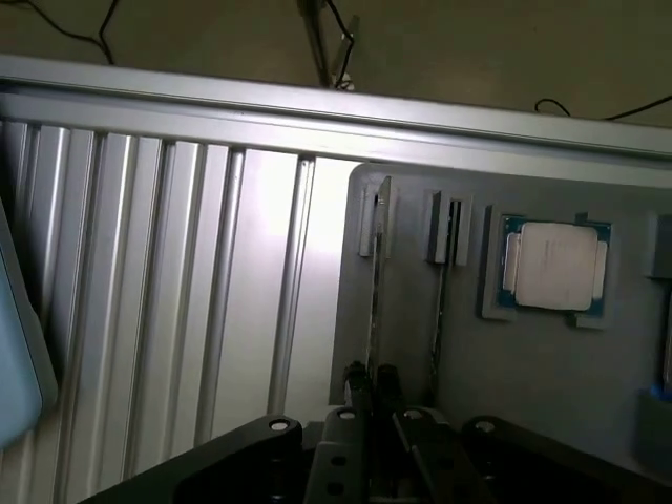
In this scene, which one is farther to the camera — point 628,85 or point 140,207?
point 628,85

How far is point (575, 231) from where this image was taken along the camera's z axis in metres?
0.20

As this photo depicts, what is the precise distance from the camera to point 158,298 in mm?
234

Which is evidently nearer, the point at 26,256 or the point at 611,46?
the point at 26,256

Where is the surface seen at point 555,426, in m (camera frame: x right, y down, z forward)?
(0.117, 0.090, 0.216)

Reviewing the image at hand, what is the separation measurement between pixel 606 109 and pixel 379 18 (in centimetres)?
62.9

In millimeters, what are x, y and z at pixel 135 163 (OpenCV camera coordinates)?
(-113, -53, 232)

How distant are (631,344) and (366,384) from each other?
16.3 cm

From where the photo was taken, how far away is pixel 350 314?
0.22 metres

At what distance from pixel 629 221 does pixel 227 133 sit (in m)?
0.22

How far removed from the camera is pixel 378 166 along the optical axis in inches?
8.75

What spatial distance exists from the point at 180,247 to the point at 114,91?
9.5 centimetres

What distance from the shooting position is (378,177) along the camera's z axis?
22.0cm

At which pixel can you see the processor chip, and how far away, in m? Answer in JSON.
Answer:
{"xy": [554, 266], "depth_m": 0.203}

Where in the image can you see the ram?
[373, 282]

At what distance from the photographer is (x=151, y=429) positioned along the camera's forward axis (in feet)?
0.77

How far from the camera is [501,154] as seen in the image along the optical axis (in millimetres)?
222

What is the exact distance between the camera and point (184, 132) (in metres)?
0.23

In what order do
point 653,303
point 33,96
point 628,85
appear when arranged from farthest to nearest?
point 628,85
point 33,96
point 653,303

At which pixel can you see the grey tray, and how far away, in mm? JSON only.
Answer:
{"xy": [567, 389], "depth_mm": 216}
